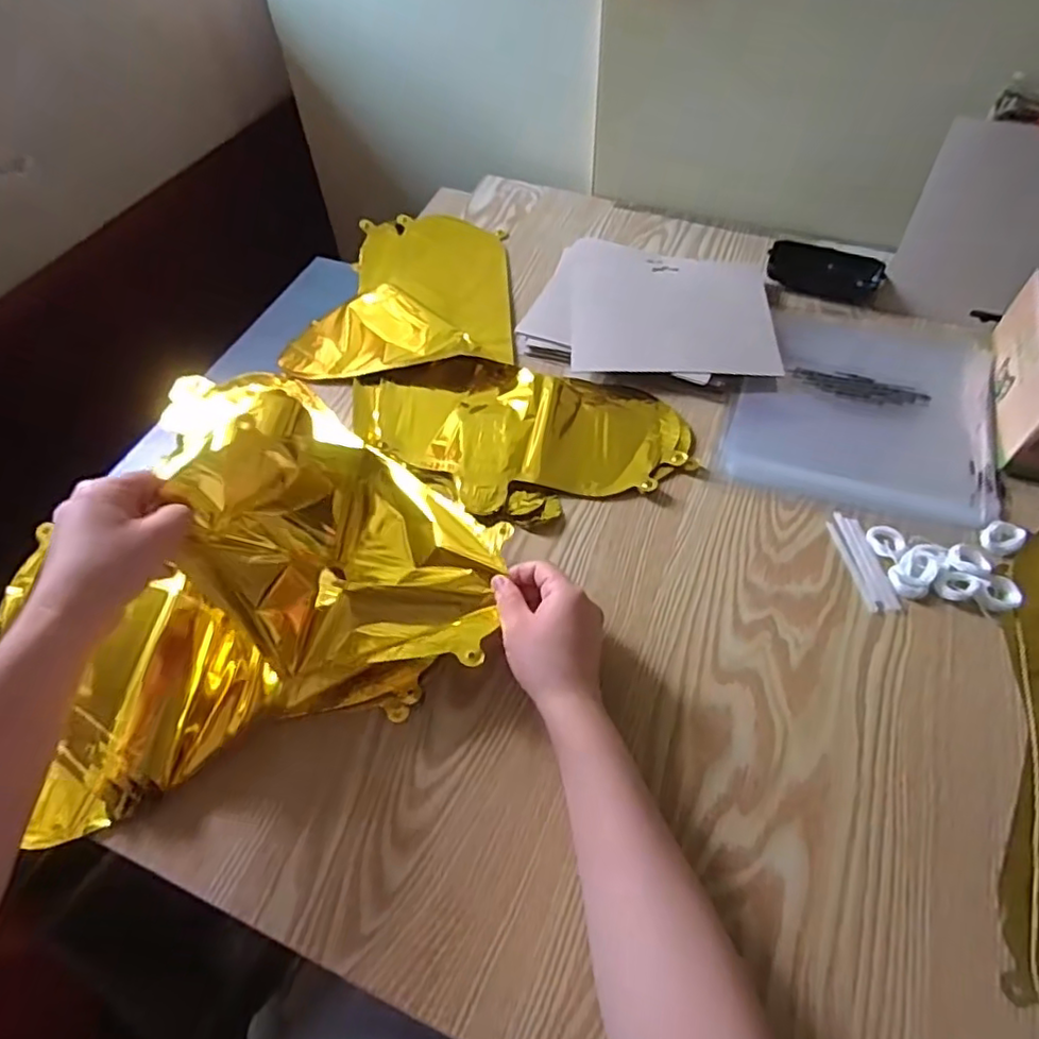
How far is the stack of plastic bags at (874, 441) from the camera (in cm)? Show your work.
Edge pixels: (718, 447), (992, 447)
Physical size ~ 24.5 cm
Apparent size = 992 - 718 = 274 px
Focal length ~ 660 px
Distance = focal length * physical size / apparent size = 660 * 24.5 / 274 = 59.0 cm
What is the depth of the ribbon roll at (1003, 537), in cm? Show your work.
Edge pixels: (978, 537), (1028, 537)
Physical size ~ 3.7 cm
Apparent size = 1028 - 978 = 50 px
Distance = focal length * physical size / apparent size = 660 * 3.7 / 50 = 48.8 cm
